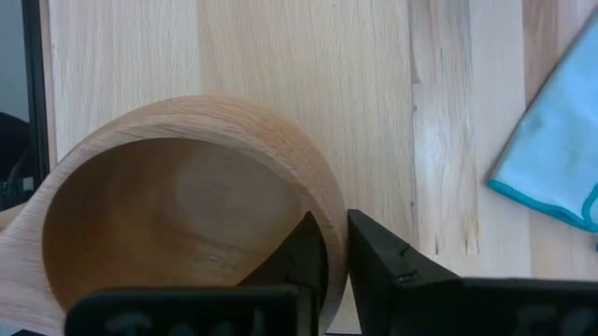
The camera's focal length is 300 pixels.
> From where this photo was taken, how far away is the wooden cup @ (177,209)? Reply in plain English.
Close to 5.2 inches.
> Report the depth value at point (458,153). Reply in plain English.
Estimated at 11.0 inches.
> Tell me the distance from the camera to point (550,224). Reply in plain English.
The depth is 10.6 inches.
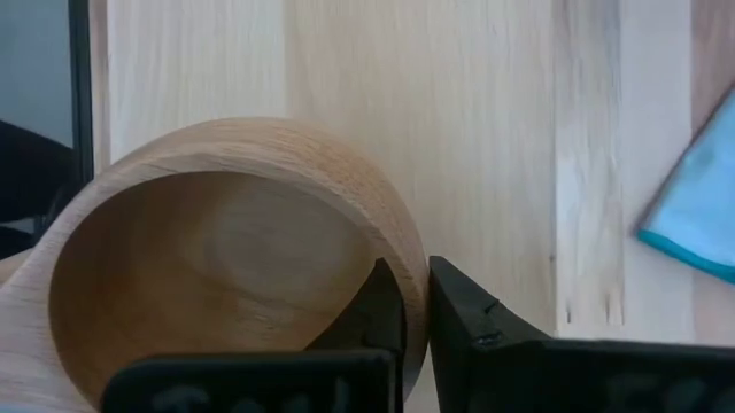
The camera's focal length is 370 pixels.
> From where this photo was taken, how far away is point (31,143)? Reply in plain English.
Close to 13.8 inches.
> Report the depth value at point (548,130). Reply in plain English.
Estimated at 10.7 inches.
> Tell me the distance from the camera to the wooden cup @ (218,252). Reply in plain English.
The depth is 5.1 inches.
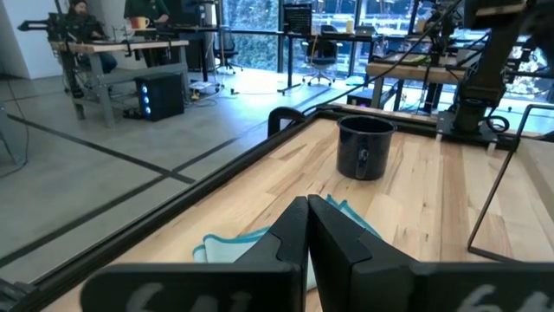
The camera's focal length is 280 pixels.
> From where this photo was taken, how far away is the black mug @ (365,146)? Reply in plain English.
Close to 18.4 inches.
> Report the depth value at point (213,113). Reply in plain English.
Estimated at 138.7 inches.
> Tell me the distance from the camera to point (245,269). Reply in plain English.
The depth is 1.4 inches.
